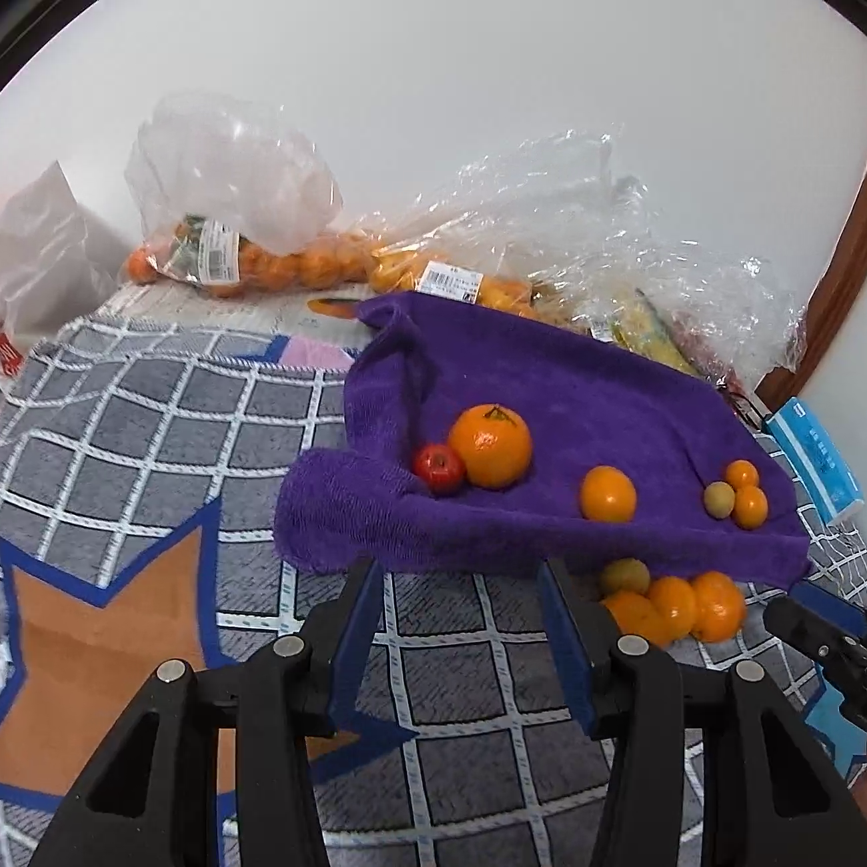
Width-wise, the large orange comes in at 3.7 centimeters.
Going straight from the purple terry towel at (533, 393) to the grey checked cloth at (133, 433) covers 26.6 centimeters.
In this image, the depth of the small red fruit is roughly 18.6 centimeters.
